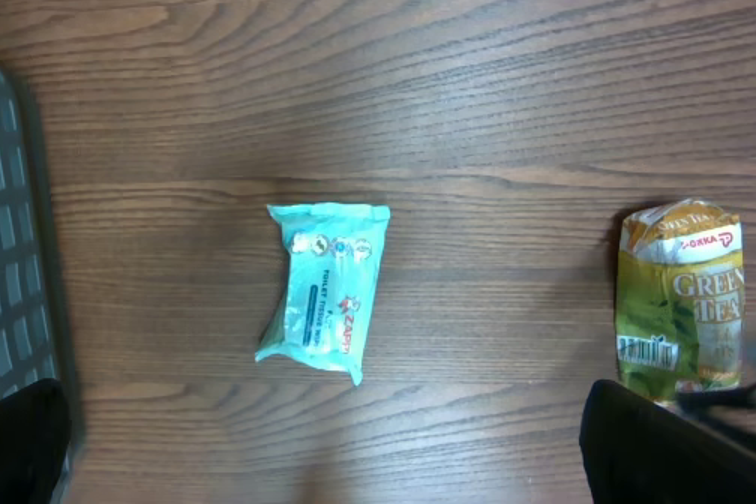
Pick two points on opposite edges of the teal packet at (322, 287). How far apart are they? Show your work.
Actual span ≈ 11.8 cm
Edge pixels: (315, 367), (330, 203)
Apparent span = √((330 − 315)² + (367 − 203)²) = 165 px
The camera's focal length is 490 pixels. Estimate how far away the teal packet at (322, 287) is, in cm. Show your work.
Depth = focal length × actual span ÷ apparent span = 490 × 11.8 ÷ 165 = 35.0 cm
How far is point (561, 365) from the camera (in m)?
0.360
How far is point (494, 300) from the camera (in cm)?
35.6
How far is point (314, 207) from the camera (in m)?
0.346
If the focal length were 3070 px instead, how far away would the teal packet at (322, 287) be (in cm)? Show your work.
Depth = focal length × actual span ÷ apparent span = 3070 × 11.8 ÷ 165 = 219.6 cm
